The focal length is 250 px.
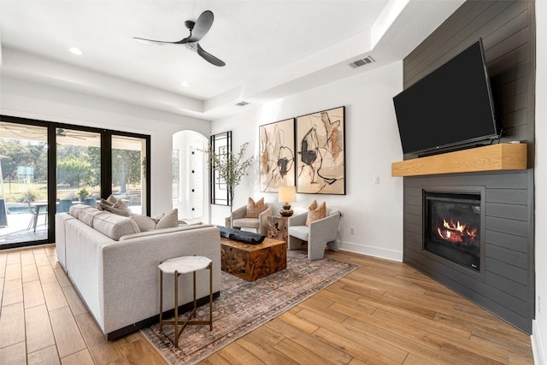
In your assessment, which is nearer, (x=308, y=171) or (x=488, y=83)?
(x=488, y=83)

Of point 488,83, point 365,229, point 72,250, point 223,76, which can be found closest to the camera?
point 488,83

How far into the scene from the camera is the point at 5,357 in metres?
1.65

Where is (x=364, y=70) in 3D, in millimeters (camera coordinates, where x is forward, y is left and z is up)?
(3939, -1418, 1744)

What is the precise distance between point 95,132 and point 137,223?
13.0ft

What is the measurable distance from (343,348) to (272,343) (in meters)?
0.50

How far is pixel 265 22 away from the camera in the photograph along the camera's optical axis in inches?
125

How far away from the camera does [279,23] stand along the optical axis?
10.5ft

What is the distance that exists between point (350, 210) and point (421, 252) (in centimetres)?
122

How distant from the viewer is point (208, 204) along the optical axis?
7066 millimetres

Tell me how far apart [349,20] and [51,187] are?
18.5ft

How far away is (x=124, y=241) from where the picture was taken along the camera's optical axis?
6.19 ft

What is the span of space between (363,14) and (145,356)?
12.9ft

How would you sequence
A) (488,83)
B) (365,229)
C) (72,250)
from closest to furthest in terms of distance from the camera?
(488,83)
(72,250)
(365,229)

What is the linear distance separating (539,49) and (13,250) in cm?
699

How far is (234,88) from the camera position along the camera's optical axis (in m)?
5.39

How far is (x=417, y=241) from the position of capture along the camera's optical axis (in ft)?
10.8

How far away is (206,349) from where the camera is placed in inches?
68.3

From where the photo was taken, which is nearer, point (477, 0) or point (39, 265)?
point (477, 0)

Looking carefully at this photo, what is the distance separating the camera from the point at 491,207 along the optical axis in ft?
7.46

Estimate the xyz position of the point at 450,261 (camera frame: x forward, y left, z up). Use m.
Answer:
(2.76, -1.93, -0.86)

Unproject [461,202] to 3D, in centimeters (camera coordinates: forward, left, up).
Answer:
(268, -199, -21)
